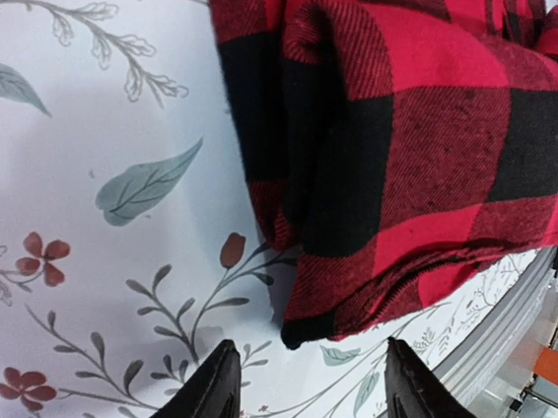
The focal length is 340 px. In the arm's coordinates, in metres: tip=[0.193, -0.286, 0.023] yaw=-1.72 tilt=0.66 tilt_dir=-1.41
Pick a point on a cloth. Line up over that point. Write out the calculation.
Cloth: at (412, 103)
Spot straight below the gripper: (293, 337)
Offset right in the image ≈ 0.016 m
Offset up in the image ≈ 0.073 m
Image right, in the arm's axes = (cos(yaw), sin(yaw)) = (cos(-1.72), sin(-1.72)) = (-0.149, -0.989)
Image up, in the arm's axes = (-sin(yaw), cos(yaw)) = (0.989, -0.149)
Move = offset right * image right + offset up * image up = 0.016 * (-0.149, -0.989) + 0.073 * (0.989, -0.149) = (0.070, -0.027) m
Target = tip + move = (0.193, -0.286) + (0.070, -0.027) = (0.263, -0.313) m
Distance to move = sqrt(0.070^2 + (-0.027)^2) = 0.075 m
Lined up before the move (within 0.02 m)? 0.075 >= 0.02, so no
